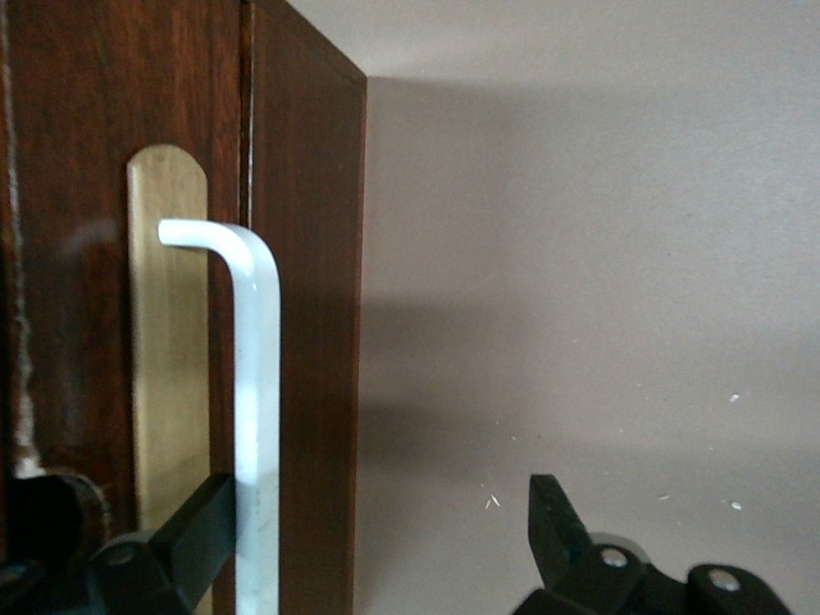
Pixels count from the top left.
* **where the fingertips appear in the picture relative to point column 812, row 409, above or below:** below
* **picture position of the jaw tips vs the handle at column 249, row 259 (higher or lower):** lower
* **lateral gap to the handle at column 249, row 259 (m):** left: 0.03
